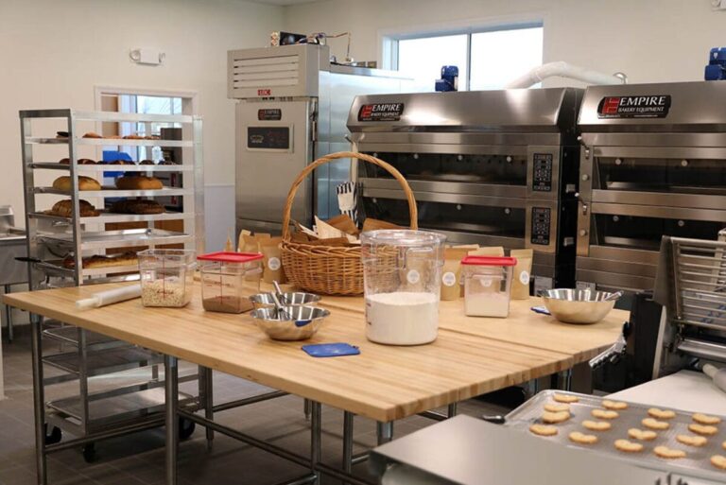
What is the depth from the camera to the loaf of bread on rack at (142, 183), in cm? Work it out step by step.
Edges: (115, 182), (162, 182)
True size across the view: about 23.9 cm
Apparent size = 162 - 115 = 47 px
Focal length: about 820 px
Distance from the camera = focal length * true size / apparent size = 820 * 23.9 / 47 = 417.0 cm
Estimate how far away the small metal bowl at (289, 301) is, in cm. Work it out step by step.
Edges: (251, 300), (319, 297)
True size across the view: about 20.4 cm
Apparent size = sqrt((319 - 251)^2 + (300 - 297)^2) = 68 px
Distance from the camera = focal length * true size / apparent size = 820 * 20.4 / 68 = 246.0 cm
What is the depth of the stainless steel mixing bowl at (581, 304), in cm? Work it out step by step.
Edges: (541, 296), (621, 295)
True size across the view: about 24.2 cm
Apparent size = sqrt((621 - 541)^2 + (296 - 295)^2) = 80 px
Distance from the camera = focal length * true size / apparent size = 820 * 24.2 / 80 = 248.1 cm
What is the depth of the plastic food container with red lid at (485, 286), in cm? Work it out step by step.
Edges: (488, 255), (488, 317)
True size across the view: about 19.1 cm
Apparent size = 317 - 255 = 62 px
Distance from the camera = focal length * true size / apparent size = 820 * 19.1 / 62 = 252.6 cm
